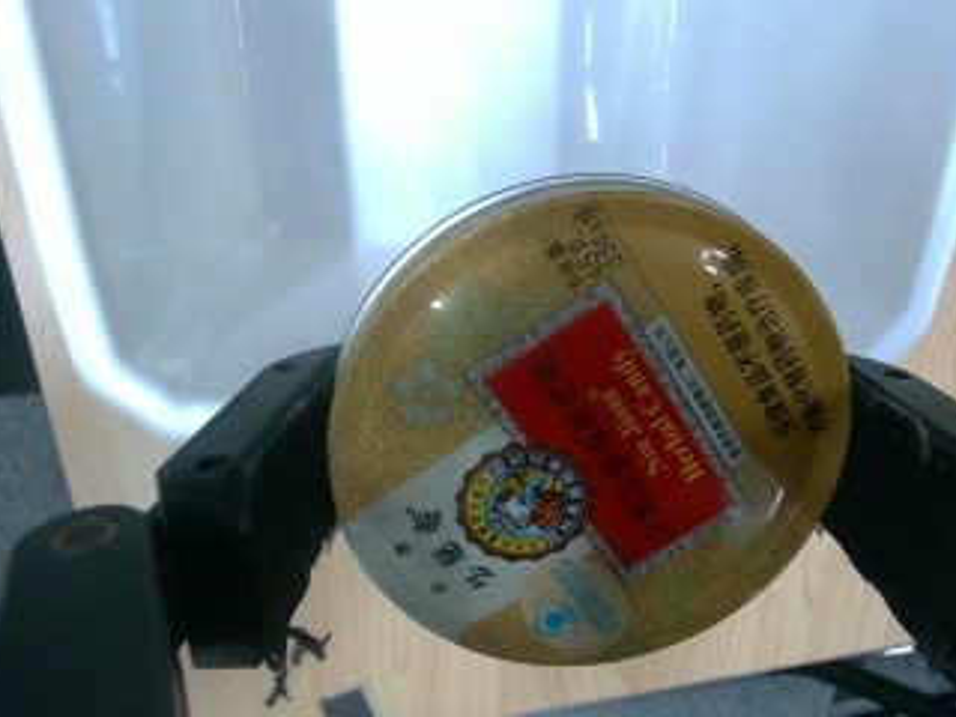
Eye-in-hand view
Prompt: How far should the jaws open to grab the round tin in centimeters?
Response: 6.6 centimeters

